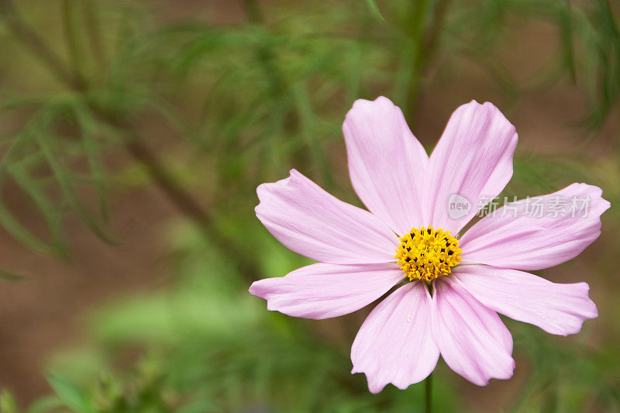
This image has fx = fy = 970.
The maximum extent of the pink petal seen at 327,289 is roughly 30 mm.
The estimated depth of the pink petal seen at 327,289 from the camera is 197 mm.
Measured across, the pink cosmos flower seen at 429,249 comes to 70 mm.
A grasp on the flower disc florets seen at 428,253 requires a jaw opening of about 14 mm.
